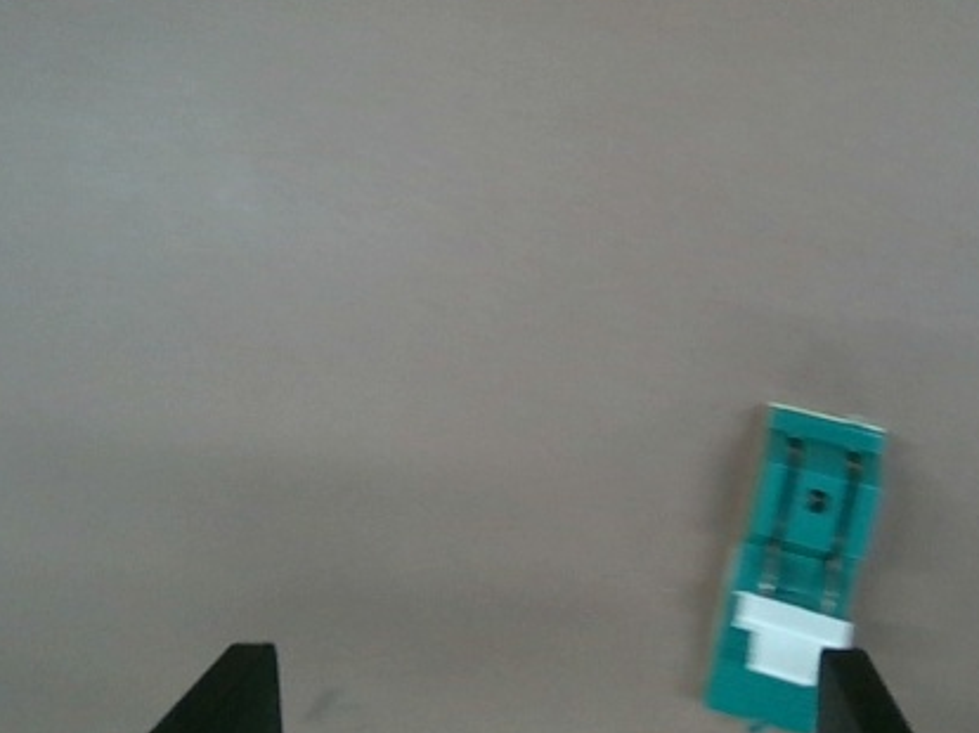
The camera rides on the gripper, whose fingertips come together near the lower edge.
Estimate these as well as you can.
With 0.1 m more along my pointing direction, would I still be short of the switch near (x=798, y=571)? Yes
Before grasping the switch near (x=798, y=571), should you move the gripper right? Yes
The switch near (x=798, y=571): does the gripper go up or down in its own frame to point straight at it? Down
